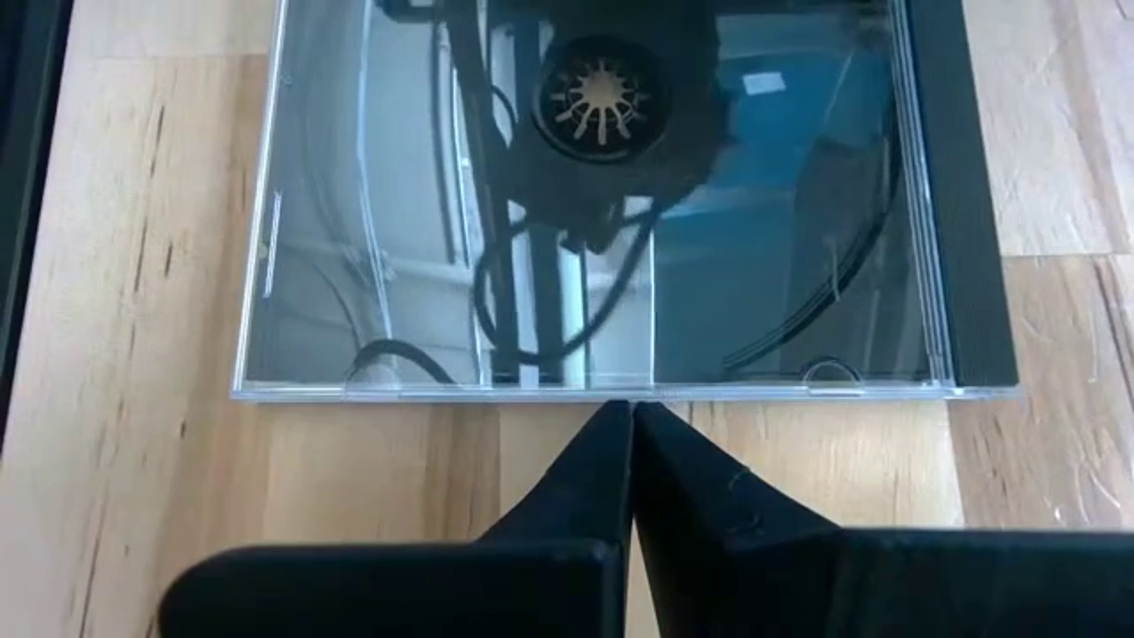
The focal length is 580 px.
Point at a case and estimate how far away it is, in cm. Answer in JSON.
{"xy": [612, 197], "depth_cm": 10.7}
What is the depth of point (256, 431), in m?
0.097
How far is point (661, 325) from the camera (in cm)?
10.3
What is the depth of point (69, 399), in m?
0.097
